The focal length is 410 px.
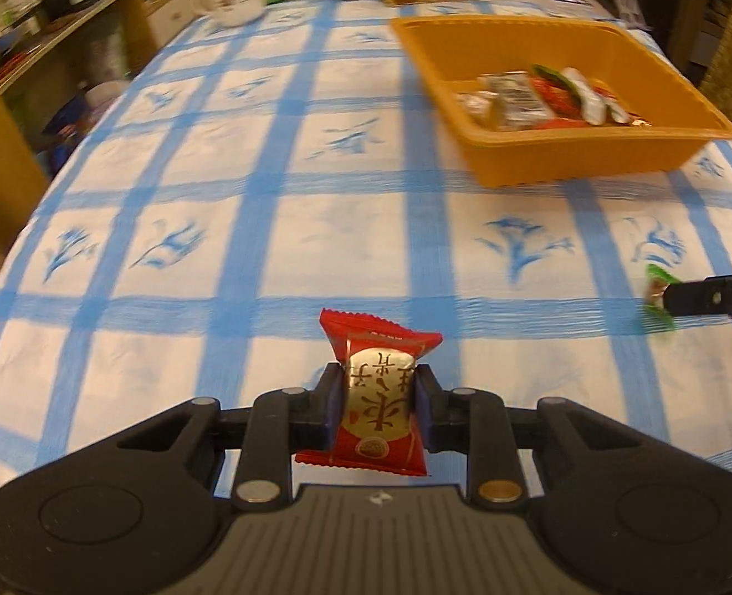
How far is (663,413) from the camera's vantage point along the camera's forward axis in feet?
0.61

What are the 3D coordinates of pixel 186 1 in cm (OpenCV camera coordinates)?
(-62.4, -98.6, 103.6)

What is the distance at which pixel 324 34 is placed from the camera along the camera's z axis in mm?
451

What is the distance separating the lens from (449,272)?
0.24m

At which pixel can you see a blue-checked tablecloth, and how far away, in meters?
[334,231], 0.269 meters

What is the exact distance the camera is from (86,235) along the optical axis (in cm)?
28.9

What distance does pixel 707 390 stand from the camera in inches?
7.34

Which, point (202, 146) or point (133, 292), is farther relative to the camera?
point (202, 146)

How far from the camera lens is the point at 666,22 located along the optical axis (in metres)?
0.68

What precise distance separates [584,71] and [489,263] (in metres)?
0.31

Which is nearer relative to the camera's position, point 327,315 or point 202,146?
point 327,315

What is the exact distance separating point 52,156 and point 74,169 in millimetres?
613

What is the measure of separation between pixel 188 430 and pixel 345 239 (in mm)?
197

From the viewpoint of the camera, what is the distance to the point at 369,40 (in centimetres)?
43.0

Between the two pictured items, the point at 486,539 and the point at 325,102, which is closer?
the point at 486,539

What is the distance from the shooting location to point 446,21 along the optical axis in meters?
0.32

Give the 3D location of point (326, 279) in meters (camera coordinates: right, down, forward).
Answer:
(-0.024, -0.011, 0.249)

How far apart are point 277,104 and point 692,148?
385mm
